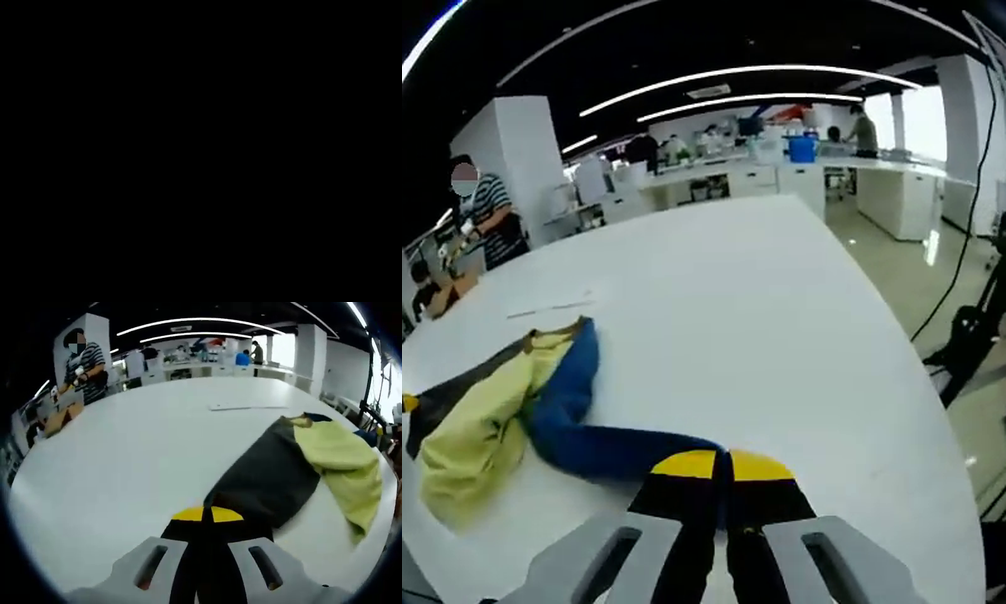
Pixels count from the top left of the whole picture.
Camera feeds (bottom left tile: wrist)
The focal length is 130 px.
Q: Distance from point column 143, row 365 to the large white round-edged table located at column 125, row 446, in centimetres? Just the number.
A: 212.8
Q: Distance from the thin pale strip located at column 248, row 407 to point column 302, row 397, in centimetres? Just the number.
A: 42.3
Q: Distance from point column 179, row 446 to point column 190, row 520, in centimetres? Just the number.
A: 18.7
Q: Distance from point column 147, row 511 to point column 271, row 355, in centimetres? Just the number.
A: 577.3
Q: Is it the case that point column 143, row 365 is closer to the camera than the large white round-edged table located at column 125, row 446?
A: No.
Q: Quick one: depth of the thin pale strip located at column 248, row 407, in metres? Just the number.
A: 0.391
